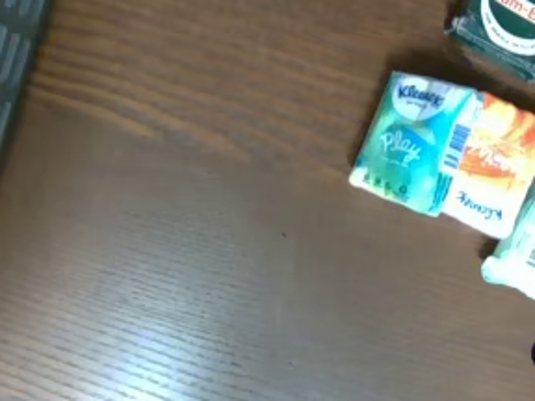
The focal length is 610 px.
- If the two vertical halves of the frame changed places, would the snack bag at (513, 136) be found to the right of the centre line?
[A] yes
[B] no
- B
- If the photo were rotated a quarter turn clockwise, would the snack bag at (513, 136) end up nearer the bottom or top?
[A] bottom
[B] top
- A
